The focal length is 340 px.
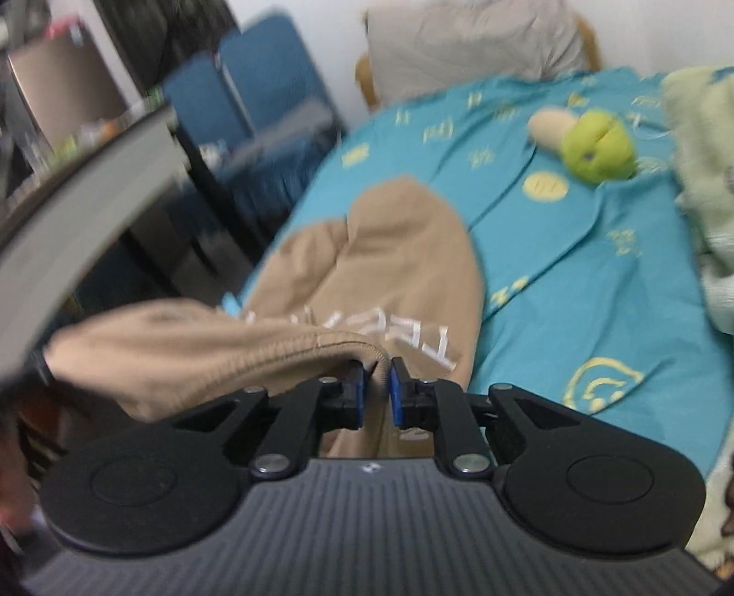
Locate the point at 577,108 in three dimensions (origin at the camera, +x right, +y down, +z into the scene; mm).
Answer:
(461, -407, 594)

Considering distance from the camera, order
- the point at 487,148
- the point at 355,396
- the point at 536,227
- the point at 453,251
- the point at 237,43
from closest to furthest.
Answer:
the point at 355,396
the point at 453,251
the point at 536,227
the point at 487,148
the point at 237,43

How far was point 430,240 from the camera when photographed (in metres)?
0.332

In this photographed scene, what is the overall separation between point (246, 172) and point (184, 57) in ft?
3.263

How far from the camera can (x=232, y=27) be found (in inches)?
43.04

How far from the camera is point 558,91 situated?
681 mm

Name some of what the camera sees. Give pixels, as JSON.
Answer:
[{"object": "dark table", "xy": [83, 184]}, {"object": "ribbed hem", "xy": [275, 353]}]

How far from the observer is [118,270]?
1279mm

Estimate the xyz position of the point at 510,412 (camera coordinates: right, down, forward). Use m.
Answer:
(0.034, 0.031, 0.076)

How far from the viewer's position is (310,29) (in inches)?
41.07

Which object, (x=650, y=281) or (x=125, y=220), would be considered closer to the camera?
(x=650, y=281)

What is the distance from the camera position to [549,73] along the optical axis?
0.749 metres

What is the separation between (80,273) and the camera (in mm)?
519

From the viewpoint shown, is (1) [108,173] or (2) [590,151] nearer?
(2) [590,151]

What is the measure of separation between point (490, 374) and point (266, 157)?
1024 millimetres

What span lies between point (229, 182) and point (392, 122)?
63.4 centimetres

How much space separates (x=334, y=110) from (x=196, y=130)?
27.73 inches

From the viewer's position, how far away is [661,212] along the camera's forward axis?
12.80 inches
